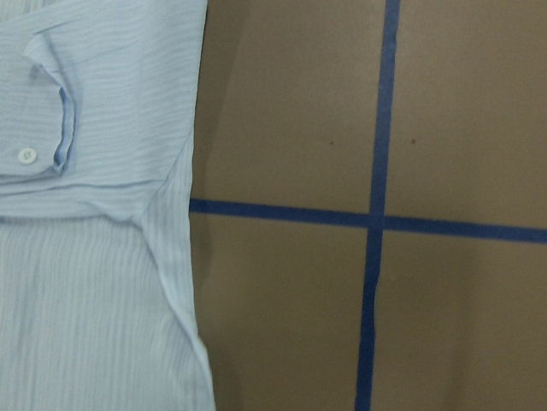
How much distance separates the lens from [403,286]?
255 millimetres

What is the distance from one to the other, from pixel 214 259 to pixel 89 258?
8.8 centimetres

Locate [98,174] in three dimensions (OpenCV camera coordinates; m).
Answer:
(-0.123, -0.021, 0.277)

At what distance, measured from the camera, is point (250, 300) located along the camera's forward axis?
0.859 feet

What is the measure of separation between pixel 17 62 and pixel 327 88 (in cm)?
23.2

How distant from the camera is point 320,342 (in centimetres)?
25.5

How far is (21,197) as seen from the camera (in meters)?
0.280

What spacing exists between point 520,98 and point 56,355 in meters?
0.356

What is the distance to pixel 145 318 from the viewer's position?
264mm

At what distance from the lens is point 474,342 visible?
0.814 feet

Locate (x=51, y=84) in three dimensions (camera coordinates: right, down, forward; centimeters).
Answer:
(-16.4, -8.8, 29.0)

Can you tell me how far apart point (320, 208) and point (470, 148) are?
0.106 meters

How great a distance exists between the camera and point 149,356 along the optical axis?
0.856 ft

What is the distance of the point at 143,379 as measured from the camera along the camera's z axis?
0.259m

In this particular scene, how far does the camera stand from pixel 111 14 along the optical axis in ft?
0.960

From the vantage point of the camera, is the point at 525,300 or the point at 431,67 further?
the point at 431,67

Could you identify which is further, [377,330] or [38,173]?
[38,173]

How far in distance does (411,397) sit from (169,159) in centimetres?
21.9

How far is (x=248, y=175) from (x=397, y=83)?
120mm

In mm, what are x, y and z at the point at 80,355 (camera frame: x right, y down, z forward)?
(-131, 102, 266)
